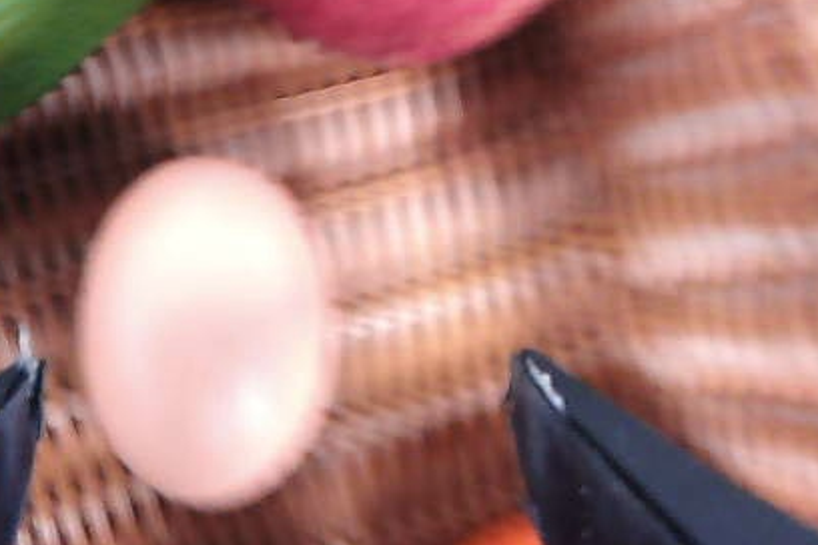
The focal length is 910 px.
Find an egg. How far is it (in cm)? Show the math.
Position in the image: (205, 329)
Edge pixels: (209, 157), (209, 509)
Span in the image = 509 - 157 = 352 px
True span ≈ 5.9 cm
Distance = focal length × true span / span in the image = 910 × 5.9 / 352 = 15.3 cm
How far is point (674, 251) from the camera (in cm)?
16.7
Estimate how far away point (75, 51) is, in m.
0.155
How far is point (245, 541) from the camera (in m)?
0.183
